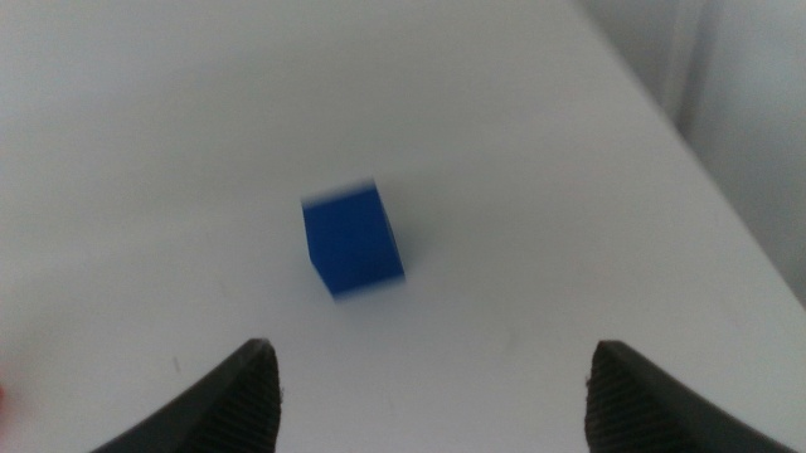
1. Determine whether the blue cube is wider than 0.03 meters.
Yes
2. depth from camera for the blue cube
Roughly is fine. Use a full sentence.
From where the picture was taken, the blue cube is about 0.34 meters away.
